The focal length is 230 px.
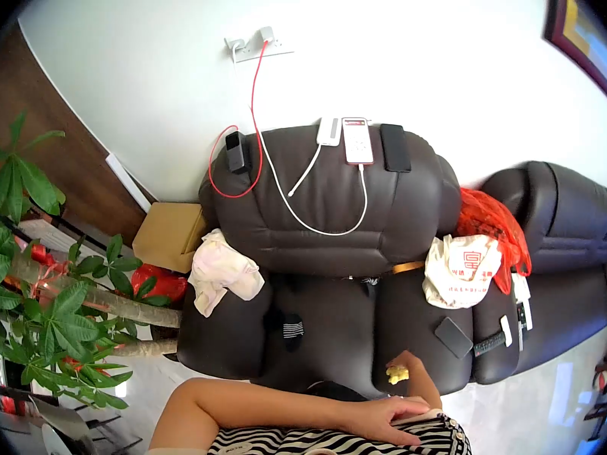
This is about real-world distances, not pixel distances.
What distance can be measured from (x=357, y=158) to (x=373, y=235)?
27.6 cm

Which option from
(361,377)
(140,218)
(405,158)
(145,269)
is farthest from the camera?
(145,269)

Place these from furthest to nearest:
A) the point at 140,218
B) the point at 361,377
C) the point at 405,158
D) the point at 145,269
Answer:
1. the point at 145,269
2. the point at 140,218
3. the point at 361,377
4. the point at 405,158

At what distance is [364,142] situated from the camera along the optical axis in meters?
0.619

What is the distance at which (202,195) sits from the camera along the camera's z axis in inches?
33.52

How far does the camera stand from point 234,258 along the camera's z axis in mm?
837

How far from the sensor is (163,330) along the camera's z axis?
1056 mm

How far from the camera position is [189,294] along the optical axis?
2.745 ft

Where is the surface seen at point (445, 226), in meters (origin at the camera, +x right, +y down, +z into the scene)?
(0.490, -0.008, 0.701)

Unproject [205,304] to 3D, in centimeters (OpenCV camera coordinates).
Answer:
(-37.7, 29.5, 80.9)

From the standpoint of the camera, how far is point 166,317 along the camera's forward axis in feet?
2.636

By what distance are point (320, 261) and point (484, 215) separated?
676 mm

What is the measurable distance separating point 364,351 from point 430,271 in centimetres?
41.2

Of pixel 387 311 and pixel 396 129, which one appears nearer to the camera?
pixel 396 129

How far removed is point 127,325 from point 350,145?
1052 mm

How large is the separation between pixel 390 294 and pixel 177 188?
4.385 ft

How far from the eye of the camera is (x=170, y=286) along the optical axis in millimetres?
1080

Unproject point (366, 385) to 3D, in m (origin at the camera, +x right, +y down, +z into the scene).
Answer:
(0.250, 0.615, 0.734)

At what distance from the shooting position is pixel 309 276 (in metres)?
0.941

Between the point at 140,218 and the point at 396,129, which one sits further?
the point at 140,218

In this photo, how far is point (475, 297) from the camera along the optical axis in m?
0.629

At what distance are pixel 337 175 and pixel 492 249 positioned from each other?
0.613 m

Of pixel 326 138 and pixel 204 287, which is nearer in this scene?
pixel 326 138
